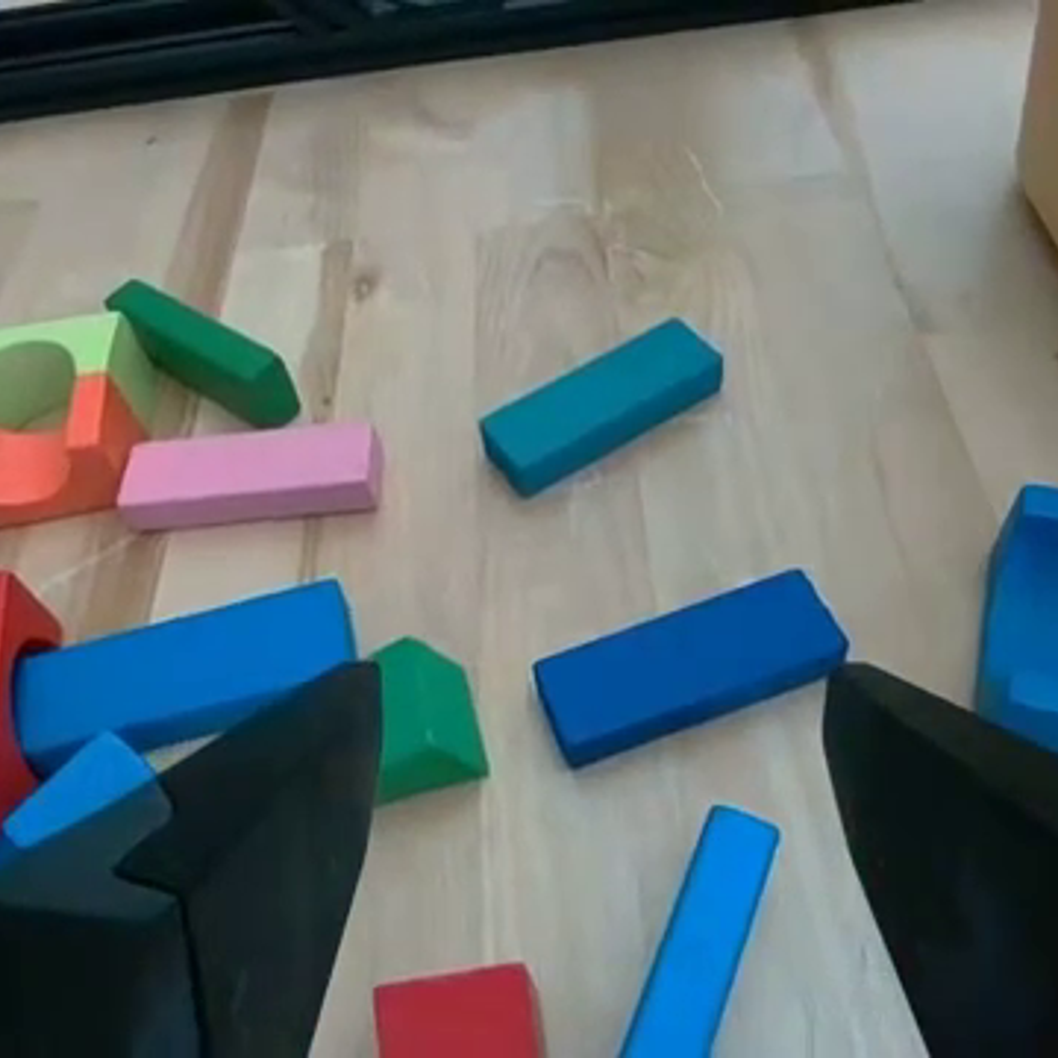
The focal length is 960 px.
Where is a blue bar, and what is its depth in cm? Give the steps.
Pixel: (689, 662)
Endpoints: (549, 717), (834, 614)
Apparent span = sqrt((834 - 549)^2 + (717 - 614)^2) = 303 px
Actual span ≈ 7.2 cm
Distance = focal length * actual span / apparent span = 960 * 7.2 / 303 = 22.8 cm
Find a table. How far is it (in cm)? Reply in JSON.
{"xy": [539, 251], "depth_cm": 34.5}
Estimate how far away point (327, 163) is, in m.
0.397
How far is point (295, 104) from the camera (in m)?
0.430
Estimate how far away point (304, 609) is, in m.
0.247
